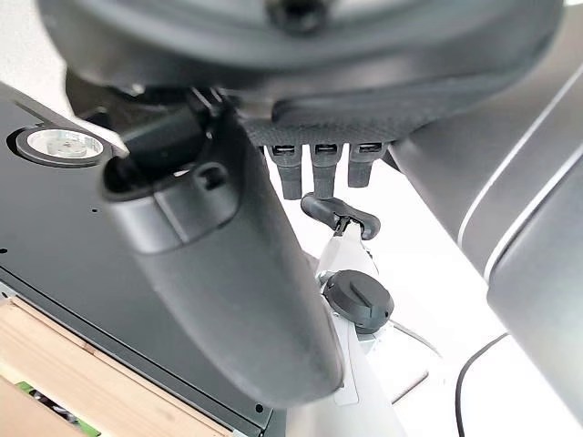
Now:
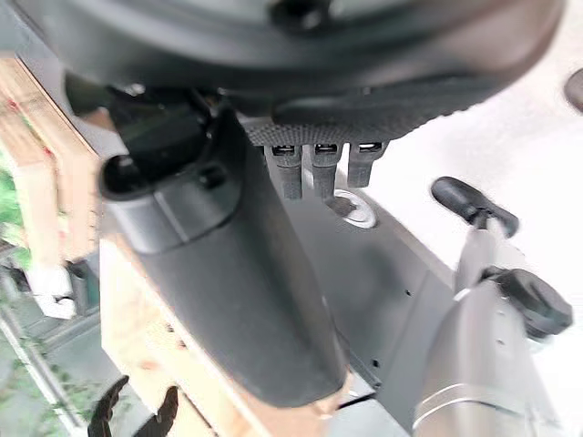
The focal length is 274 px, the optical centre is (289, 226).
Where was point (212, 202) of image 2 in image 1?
moved
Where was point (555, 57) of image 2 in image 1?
hidden
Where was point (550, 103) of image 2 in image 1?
hidden
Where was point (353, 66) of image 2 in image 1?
on the gripper
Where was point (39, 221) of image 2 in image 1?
out of view
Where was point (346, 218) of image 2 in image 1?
hidden
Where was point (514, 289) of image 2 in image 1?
[338, 297]
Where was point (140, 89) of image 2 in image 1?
on the gripper
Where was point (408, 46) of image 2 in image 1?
on the gripper
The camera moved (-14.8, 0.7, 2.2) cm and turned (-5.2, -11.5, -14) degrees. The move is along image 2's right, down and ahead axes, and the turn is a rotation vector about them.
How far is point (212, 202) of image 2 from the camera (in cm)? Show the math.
Same point in image 1: it moved, so can't triangulate
Depth ≈ 6.4 cm
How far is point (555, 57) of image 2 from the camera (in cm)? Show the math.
Same point in image 1: hidden, so can't triangulate
Depth ≈ 44.6 cm
